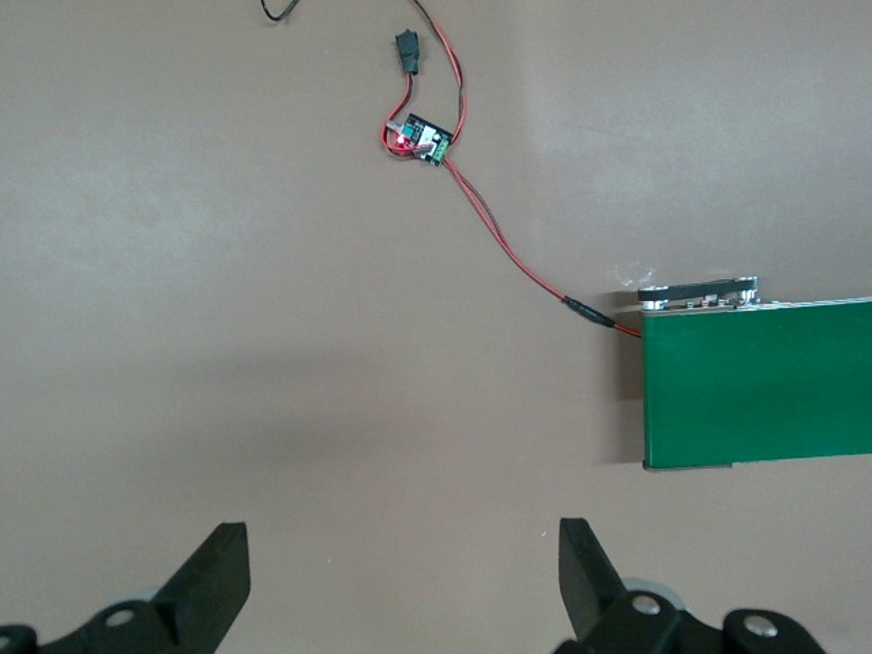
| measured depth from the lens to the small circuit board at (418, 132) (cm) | 52.5 |
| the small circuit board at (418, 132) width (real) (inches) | 1.3 |
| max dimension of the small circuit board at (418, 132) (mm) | 50 |
